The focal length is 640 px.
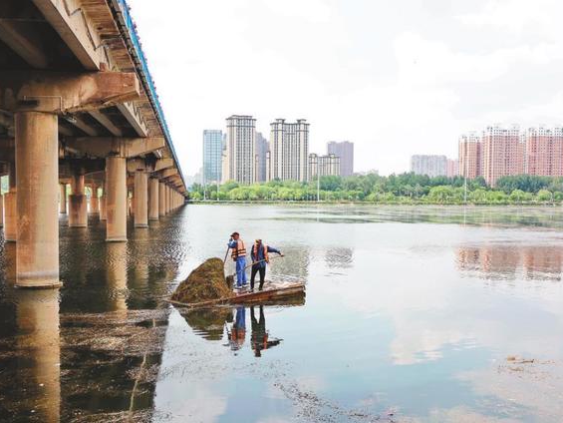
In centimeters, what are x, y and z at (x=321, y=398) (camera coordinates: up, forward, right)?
(-275, 948, 58)

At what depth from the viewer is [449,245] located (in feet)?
128

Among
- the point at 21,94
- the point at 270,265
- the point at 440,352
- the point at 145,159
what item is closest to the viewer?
the point at 440,352

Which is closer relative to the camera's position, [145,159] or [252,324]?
[252,324]

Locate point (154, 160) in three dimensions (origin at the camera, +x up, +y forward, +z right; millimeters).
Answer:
(4757, 59390, -11738)

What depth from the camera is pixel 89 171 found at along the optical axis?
167 ft

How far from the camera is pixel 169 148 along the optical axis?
54194 millimetres

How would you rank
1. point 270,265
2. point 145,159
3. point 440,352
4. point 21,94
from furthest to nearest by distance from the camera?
point 145,159 > point 270,265 > point 21,94 > point 440,352

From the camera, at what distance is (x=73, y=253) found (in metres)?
31.2

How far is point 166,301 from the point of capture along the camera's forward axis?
1721cm

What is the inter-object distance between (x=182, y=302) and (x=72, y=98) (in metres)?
7.05

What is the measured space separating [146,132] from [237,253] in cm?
2401

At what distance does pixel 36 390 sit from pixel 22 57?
11308 mm

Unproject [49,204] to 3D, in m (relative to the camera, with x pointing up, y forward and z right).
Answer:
(0.23, 19.24, -7.00)

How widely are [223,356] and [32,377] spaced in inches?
132

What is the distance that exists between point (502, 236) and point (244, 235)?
18.9 meters

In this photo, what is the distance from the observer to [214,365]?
11131 mm

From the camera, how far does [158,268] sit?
24861mm

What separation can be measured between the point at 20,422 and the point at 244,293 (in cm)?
933

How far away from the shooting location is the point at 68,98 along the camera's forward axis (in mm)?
18791

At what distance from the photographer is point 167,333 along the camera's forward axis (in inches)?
528

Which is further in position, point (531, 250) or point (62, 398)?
point (531, 250)

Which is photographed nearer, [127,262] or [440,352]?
[440,352]
